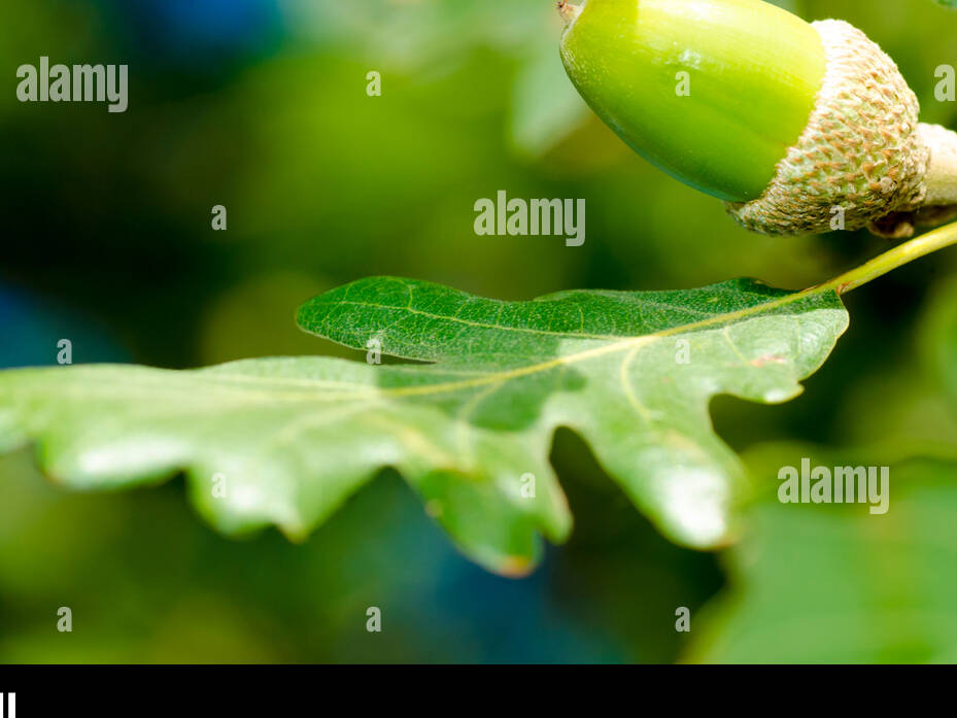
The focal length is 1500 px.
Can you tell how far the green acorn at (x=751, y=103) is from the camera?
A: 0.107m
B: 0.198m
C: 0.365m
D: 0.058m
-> A
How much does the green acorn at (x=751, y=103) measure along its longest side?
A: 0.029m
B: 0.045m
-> A
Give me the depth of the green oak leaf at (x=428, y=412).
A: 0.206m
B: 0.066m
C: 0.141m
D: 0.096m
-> D
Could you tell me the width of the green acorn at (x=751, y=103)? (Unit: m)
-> 0.014m
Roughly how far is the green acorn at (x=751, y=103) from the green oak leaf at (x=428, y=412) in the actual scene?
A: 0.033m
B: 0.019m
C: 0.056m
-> A
